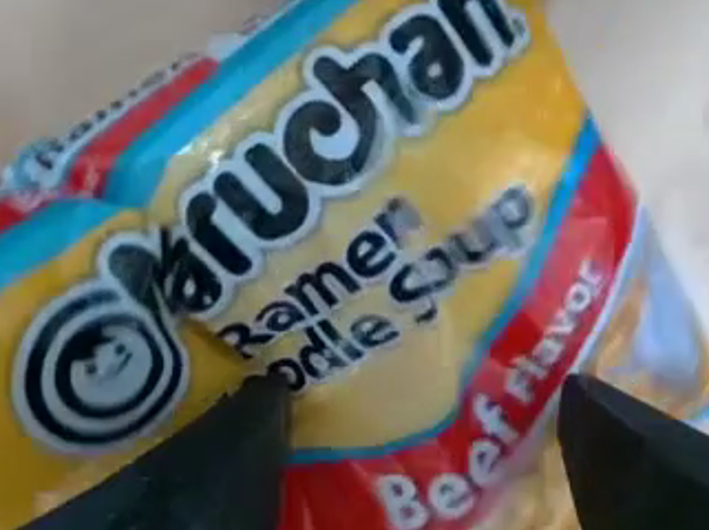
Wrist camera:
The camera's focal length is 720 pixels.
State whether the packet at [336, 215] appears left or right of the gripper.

left

